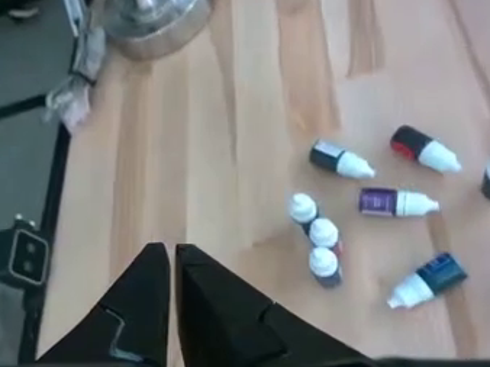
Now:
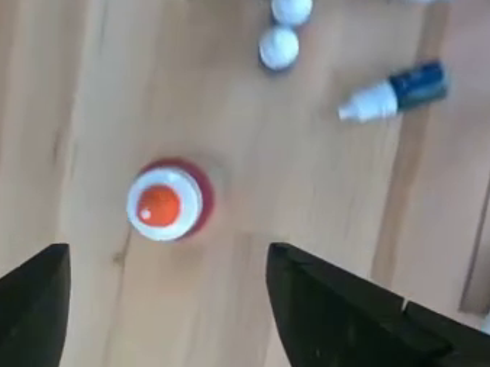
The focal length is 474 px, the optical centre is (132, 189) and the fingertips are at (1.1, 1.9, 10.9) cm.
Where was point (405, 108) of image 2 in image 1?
[441, 291]
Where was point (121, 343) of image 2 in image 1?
out of view
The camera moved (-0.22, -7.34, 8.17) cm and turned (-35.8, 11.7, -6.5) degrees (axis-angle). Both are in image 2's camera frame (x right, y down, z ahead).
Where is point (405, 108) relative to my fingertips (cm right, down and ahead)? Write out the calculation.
Match in image 1: (441, 291)
Lens distortion: small
Without the rotation = (441, 291) rotated by (35.8, -11.7, 6.5) degrees = (330, 15)
Parallax in y = 15 − 108 = -93 px
Pixels from centre = 15 − 189 = -174 px
Depth = (focal length × move down − pixels from centre × move ahead) / parallax = (474 × (-7.34) − (-174) × 8.17) / (-93) = (-3479.16 − (-1421.58)) / (-93) = -2057.58 / (-93) = 22.1 cm
Right of the camera = (x − centre x) × depth / focal length = (405 − 132) × 22.1 / 474 = 12.7 cm
Down from the camera = (y − centre y) × depth / focal length = (108 − 189) × 22.1 / 474 = -3.8 cm
From the fingertips = (right, down, depth) − fingertips = (12.7, -3.8, 22.1) − (1.1, 1.9, 10.9) = (11.6, -5.7, 11.2) cm
Between the fingers? no
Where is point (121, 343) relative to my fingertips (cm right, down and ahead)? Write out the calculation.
Match in image 1: out of view, so can't triangulate
Estimated depth ≈ 28.5 cm
Right of the camera = (x − centre x) × depth / focal length = (121 − 132) × 28.5 / 474 = -0.7 cm
Down from the camera = (y − centre y) × depth / focal length = (343 − 189) × 28.5 / 474 = 9.3 cm
From the fingertips = (right, down, depth) − fingertips = (-0.7, 9.3, 28.5) − (1.1, 1.9, 10.9) = (-1.8, 7.4, 17.6) cm
Between the fingers? no
